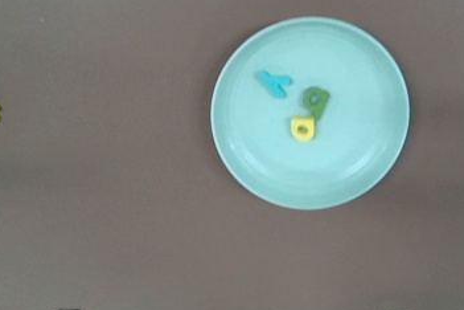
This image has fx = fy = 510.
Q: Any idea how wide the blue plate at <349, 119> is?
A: 7.8 inches wide.
